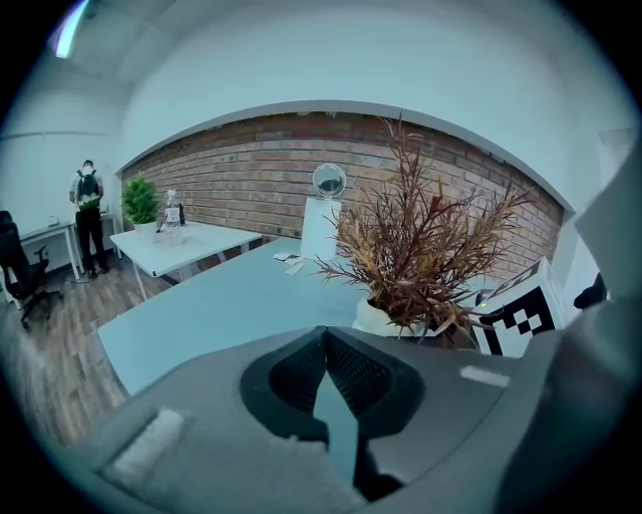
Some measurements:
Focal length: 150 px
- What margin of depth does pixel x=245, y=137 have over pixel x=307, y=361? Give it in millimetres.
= 611
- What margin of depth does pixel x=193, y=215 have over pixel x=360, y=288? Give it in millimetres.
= 531
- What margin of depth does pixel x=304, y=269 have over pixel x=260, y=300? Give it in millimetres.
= 165
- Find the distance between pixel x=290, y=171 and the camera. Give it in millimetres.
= 705
